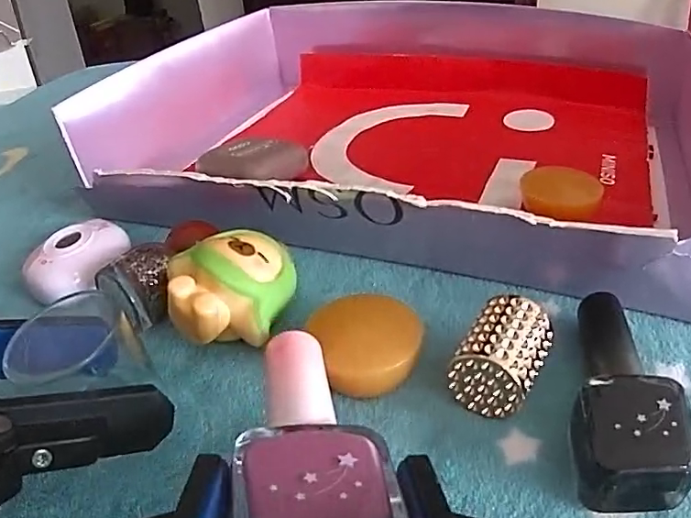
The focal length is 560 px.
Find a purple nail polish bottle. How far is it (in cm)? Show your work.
Pixel: (319, 498)
Edges: (232, 467), (391, 463)
Size in pixels = sqrt((391 - 232)^2 + (467 - 463)^2) = 159 px
Actual size: about 3.2 cm
Distance = focal length * actual size / size in pixels = 560 * 3.2 / 159 = 11.3 cm
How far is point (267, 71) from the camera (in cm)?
40.0
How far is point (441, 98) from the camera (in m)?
0.34
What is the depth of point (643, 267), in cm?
16.1
